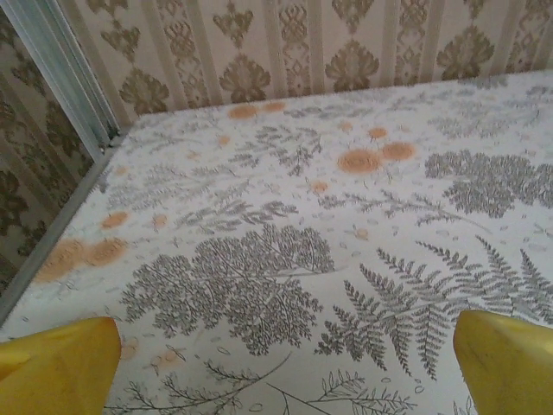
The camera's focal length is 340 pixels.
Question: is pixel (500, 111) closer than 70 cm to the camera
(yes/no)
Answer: Yes

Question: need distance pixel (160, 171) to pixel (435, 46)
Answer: 37 cm

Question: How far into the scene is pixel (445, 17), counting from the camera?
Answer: 40 cm

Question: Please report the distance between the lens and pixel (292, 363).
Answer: 20 cm

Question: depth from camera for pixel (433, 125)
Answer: 36 cm

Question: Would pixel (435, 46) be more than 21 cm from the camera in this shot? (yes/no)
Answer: Yes

